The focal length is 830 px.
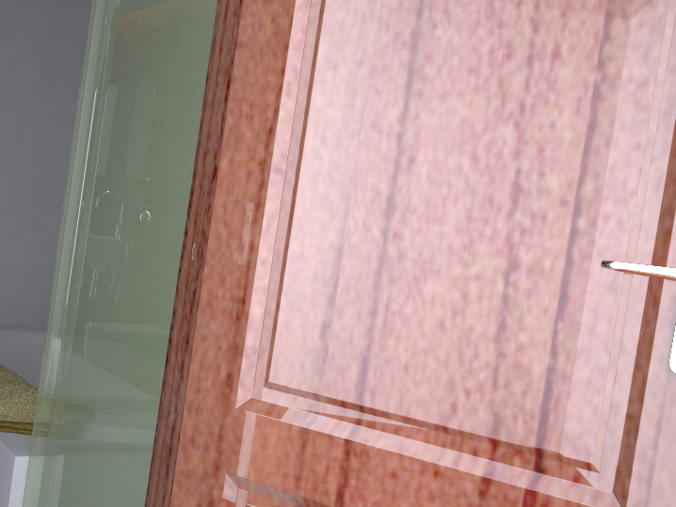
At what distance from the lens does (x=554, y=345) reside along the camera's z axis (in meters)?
0.94

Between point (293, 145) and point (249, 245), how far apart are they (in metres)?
0.15

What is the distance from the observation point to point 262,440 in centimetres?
110

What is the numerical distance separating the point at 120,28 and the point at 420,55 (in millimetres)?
1065

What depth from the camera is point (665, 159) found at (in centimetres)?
90

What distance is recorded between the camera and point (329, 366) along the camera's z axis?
1.06 metres

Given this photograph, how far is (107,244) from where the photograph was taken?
1.81 m

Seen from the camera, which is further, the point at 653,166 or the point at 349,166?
the point at 349,166

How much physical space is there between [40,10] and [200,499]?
9.93 ft

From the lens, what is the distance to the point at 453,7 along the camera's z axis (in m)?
1.01

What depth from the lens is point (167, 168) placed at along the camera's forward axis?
162 centimetres

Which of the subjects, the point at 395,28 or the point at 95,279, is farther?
the point at 95,279

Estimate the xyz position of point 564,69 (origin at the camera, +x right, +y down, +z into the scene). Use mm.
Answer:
(256, -208, 951)

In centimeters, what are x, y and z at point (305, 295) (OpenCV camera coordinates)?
(-4, 6, 109)

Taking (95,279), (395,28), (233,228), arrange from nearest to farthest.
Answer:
(395,28) → (233,228) → (95,279)

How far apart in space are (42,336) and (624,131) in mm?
3151

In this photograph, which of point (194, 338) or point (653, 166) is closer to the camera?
point (653, 166)

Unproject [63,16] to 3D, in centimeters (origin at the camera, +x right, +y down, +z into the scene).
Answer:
(-120, -104, 366)

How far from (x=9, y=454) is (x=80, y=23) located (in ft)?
7.58

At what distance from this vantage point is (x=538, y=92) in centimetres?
96

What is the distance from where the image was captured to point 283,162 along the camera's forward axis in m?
1.12

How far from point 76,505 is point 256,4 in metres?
1.19

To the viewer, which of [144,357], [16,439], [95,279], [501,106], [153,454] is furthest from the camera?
[16,439]
